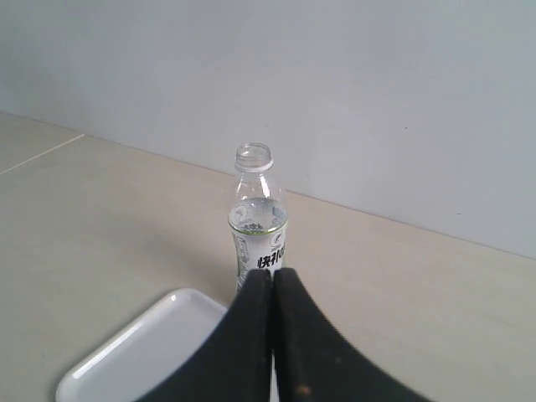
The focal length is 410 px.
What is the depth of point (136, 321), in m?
0.519
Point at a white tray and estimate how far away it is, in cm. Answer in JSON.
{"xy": [146, 352], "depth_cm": 48.9}
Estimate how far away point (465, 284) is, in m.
0.567
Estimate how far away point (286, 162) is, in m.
0.745
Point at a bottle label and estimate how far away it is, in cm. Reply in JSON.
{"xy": [260, 251], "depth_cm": 46.0}
